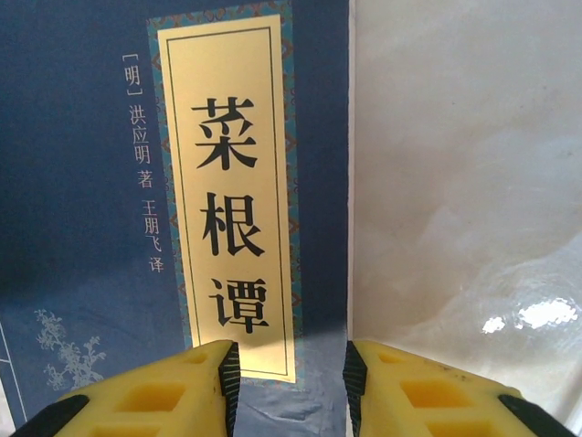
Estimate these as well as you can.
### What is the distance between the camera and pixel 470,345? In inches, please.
Maybe 3.6 in.

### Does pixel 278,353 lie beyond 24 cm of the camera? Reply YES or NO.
NO.

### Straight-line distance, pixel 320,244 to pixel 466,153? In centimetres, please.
It's about 4.0 cm.

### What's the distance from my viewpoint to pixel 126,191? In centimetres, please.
Estimated at 10.1 cm.

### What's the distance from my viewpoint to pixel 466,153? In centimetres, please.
Close to 8.2 cm.

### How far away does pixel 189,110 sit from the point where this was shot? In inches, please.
I'd estimate 3.5 in.

